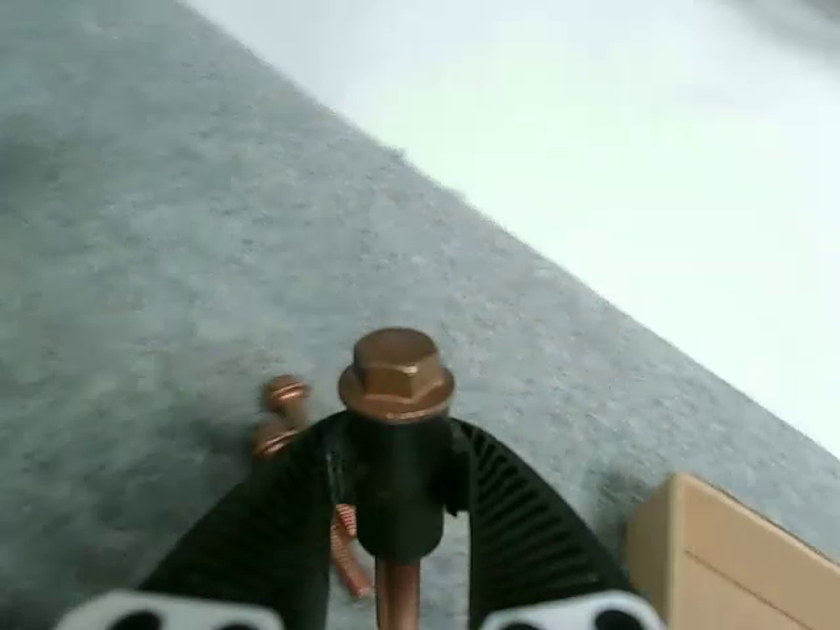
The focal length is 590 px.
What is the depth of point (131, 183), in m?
0.318
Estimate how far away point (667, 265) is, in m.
0.432
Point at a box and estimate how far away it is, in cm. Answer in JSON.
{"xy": [713, 565], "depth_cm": 28.8}
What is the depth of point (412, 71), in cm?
45.7
